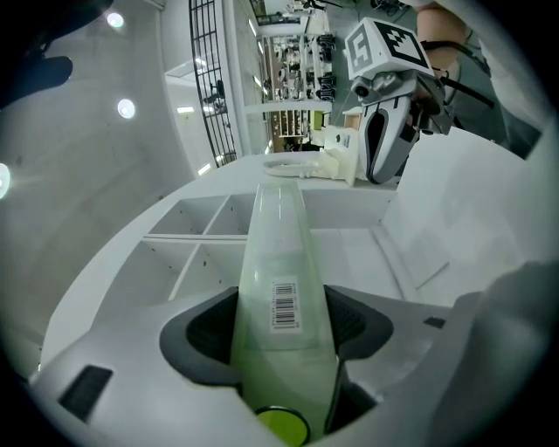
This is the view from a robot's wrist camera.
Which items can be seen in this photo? A pale green object with a barcode label, gripper fingers, a white compartmented organiser, a second gripper device with square markers, a black metal grid and ceiling lights are visible.
How far from the camera would you say the spot at (202, 181) is (cm)? A rough figure will do. Use a full sentence. Seen from the camera, the spot at (202, 181) lies at a depth of 149 centimeters.
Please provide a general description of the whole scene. A gripper with dark finger pads holds a long, pale green object in front of a white surface with a divided tray or organiser. Another handheld gripper device bearing black-and-white square markers is visible nearby, along with part of a person's arm. The background shows a bright interior with ceiling lights and a black metal grid.
Checking: how far is the spot at (210, 254) from my camera right now (cm)? A rough figure will do. Use a full sentence. The spot at (210, 254) lies at roughly 39 centimeters from the camera.
How far from the camera would you say the barcode label at (286, 306) is (cm)? A rough figure will do. Tell me briefly. The barcode label at (286, 306) sits 8 centimeters from the camera.
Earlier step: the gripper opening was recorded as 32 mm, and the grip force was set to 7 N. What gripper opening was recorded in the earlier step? 32 mm
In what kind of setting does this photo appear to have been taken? A large, brightly lit indoor space
Find the distance between the spot at (377, 265) and the camera. Report lengths in cm. A rough figure will do. Use a full sentence. The camera is separated from the spot at (377, 265) by 50 centimeters.
